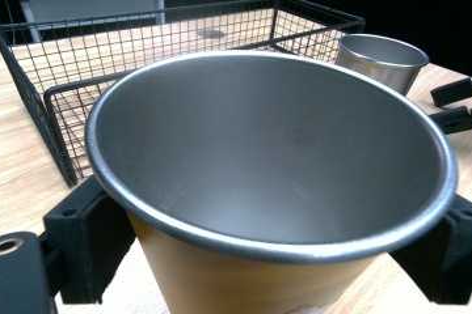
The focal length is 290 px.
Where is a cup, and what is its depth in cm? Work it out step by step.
Location: (403, 58)
Endpoints: (340, 39), (416, 74)
Size in the image = √((416 − 340)² + (74 − 39)²) = 84 px
True size ≈ 7.7 cm
Distance from the camera = focal length × true size ÷ size in the image = 290 × 7.7 ÷ 84 = 26.6 cm
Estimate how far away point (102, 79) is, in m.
0.18
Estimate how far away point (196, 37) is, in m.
0.47
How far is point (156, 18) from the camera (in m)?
1.79
